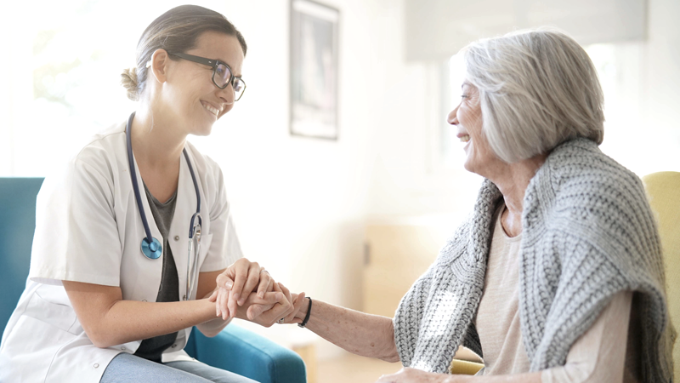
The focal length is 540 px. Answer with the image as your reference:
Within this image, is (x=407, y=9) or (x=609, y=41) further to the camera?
(x=407, y=9)

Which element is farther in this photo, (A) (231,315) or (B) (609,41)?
(B) (609,41)

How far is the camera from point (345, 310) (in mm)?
1454

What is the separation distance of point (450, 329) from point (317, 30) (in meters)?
2.76

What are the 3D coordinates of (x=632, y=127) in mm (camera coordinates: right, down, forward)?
(1834, -402, 3365)

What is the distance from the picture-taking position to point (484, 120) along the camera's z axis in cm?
116

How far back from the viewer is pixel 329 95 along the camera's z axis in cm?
373

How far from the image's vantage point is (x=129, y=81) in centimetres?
150

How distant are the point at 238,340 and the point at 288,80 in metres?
2.12

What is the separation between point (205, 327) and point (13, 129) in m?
1.32

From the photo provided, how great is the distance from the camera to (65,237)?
121cm

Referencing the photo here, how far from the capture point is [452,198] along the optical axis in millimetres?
3984

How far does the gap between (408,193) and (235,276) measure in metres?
2.97

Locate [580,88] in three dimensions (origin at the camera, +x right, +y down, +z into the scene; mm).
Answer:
(491, -210, 1094)

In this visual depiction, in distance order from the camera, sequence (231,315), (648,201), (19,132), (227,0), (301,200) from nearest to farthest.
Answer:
(648,201) → (231,315) → (19,132) → (227,0) → (301,200)

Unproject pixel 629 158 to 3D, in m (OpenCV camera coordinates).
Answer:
(1.82, -0.21, 3.38)

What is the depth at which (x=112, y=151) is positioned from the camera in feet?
4.43

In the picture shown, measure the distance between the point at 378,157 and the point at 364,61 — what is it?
29.9 inches

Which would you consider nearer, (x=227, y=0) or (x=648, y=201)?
(x=648, y=201)

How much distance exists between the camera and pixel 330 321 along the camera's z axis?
4.74 ft

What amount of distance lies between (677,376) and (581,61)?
80 centimetres

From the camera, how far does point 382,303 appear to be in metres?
3.72

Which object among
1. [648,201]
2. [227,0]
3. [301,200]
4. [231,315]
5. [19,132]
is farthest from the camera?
[301,200]
